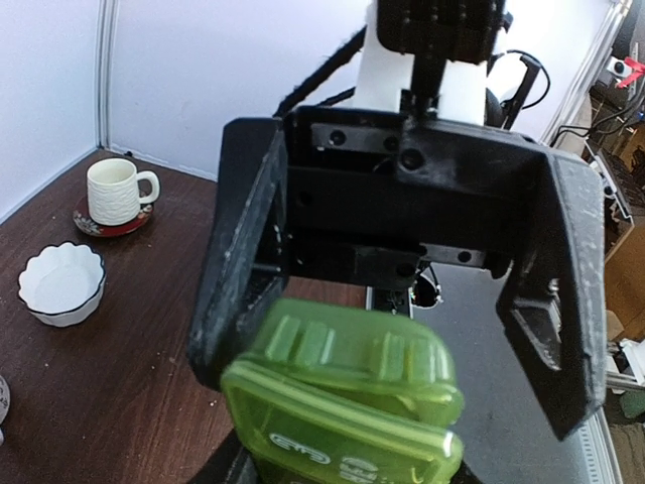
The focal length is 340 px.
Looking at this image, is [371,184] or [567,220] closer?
[567,220]

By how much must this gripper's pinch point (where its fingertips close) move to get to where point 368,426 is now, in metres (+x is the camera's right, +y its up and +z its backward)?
(0.004, 0.027, 0.047)

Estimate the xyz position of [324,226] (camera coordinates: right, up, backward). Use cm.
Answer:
(-0.3, 1.0, -13.1)

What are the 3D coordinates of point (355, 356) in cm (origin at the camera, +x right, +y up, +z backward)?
(0.4, -1.7, -5.3)

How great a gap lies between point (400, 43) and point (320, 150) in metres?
0.049

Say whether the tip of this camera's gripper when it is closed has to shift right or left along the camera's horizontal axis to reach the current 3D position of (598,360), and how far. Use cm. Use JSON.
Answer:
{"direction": "right", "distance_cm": 6.0}

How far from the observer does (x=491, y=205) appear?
0.371ft

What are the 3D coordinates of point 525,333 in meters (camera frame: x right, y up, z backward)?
(0.063, -0.026, -0.096)

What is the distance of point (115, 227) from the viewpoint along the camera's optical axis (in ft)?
1.675

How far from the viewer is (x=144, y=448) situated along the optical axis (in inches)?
11.75

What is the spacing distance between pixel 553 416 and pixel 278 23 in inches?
28.15

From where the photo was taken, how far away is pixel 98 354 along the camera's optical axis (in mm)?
357

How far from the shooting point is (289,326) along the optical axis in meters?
0.059

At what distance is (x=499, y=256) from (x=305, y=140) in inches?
3.56

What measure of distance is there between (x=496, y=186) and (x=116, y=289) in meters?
0.510

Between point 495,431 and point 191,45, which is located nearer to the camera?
point 495,431

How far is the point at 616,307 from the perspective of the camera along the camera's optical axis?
2.053 m

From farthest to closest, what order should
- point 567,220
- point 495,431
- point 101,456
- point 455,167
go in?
point 495,431 → point 101,456 → point 455,167 → point 567,220

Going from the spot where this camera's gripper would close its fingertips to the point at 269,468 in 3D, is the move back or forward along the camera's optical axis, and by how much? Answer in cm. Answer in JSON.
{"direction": "back", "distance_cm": 2.8}

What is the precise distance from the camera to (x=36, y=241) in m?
0.437

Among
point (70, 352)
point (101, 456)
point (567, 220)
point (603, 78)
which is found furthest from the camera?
point (603, 78)

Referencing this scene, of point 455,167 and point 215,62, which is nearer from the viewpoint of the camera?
point 455,167

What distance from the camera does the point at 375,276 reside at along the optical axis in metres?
0.134

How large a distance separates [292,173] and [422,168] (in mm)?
47

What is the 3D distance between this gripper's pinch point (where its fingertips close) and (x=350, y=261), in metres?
0.063

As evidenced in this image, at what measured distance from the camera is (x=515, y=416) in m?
0.473

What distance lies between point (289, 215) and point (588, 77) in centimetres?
75.4
